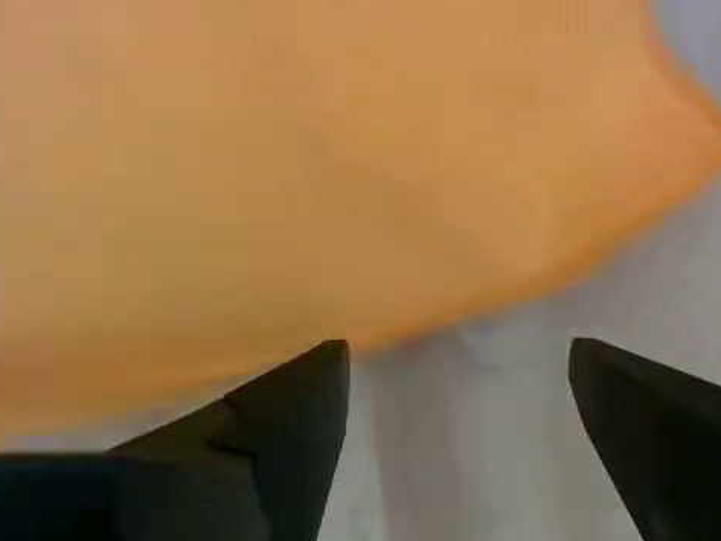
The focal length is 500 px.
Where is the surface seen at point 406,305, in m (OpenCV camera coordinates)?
(0.014, 0.011, 0.151)

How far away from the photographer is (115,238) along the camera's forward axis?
146mm

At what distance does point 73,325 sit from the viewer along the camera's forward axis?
5.68 inches

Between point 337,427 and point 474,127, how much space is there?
11.0 cm

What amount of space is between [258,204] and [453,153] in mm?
64

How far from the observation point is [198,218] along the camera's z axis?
5.91 inches

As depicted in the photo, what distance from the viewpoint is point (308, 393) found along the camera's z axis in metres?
0.079

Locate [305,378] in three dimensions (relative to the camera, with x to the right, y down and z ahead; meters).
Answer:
(-0.009, 0.018, 0.082)

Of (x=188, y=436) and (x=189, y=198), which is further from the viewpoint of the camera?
(x=189, y=198)

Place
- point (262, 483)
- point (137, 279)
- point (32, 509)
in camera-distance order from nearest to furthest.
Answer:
1. point (32, 509)
2. point (262, 483)
3. point (137, 279)

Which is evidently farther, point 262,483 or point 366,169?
point 366,169

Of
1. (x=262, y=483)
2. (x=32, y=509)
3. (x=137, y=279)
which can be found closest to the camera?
(x=32, y=509)

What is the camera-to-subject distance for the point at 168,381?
0.147 metres

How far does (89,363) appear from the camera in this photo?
145 mm

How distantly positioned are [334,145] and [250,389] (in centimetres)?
9.7

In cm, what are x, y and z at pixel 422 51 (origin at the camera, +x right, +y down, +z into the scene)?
(2.0, -7.1, 15.9)

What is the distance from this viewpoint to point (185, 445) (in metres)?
0.061

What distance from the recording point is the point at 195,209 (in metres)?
0.150

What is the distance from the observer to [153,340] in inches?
5.79

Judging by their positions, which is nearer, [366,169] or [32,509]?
[32,509]

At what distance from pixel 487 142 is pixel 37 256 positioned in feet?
0.455
